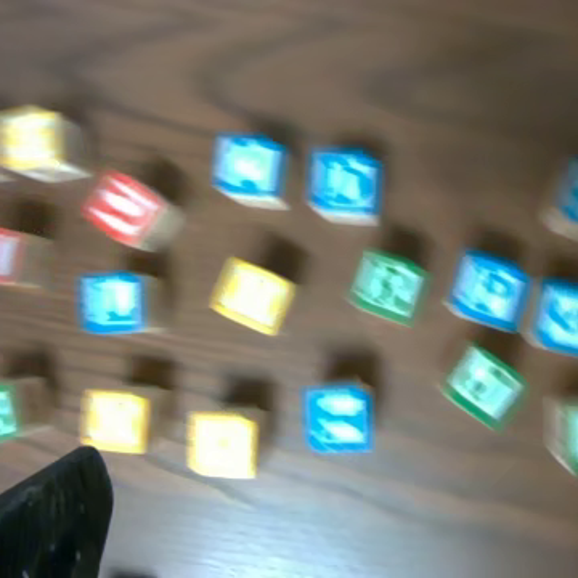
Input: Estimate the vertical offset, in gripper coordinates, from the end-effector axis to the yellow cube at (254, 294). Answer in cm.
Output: down by 4.6 cm
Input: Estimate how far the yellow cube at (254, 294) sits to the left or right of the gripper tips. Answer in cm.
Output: left by 5.5 cm
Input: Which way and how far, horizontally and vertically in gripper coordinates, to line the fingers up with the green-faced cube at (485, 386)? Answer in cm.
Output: right by 6.3 cm, down by 8.2 cm
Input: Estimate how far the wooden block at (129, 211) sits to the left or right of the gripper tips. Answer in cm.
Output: left by 12.5 cm
